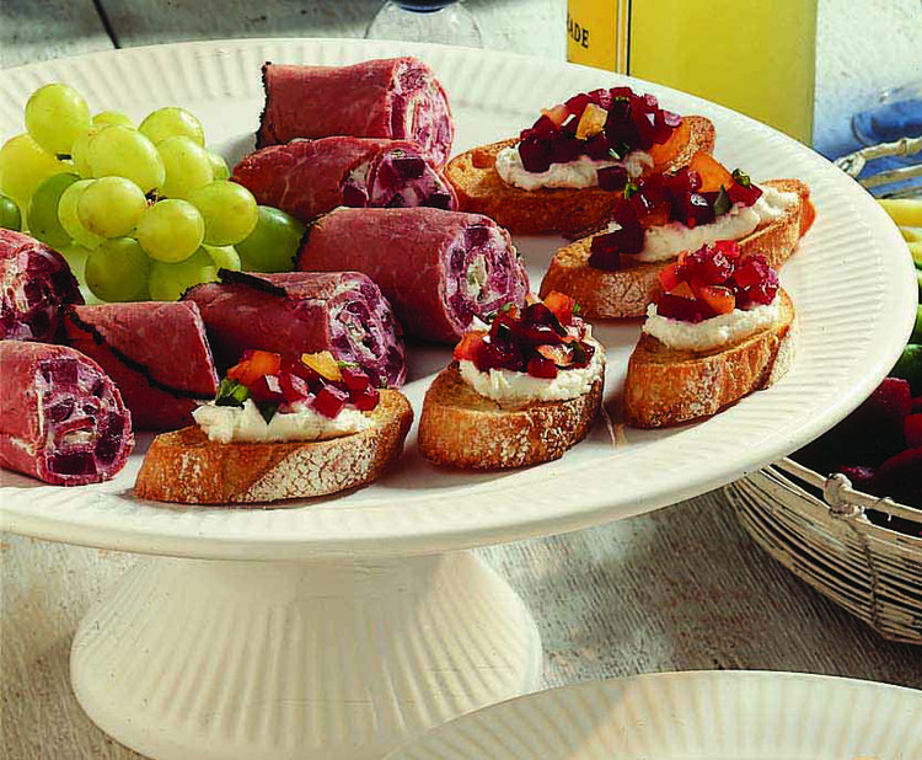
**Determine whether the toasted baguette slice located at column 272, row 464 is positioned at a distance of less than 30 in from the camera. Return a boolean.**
True

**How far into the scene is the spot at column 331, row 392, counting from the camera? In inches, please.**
23.1 in.

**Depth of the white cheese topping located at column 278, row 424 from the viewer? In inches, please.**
23.0 in.

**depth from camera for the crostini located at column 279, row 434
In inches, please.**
23.0 in.

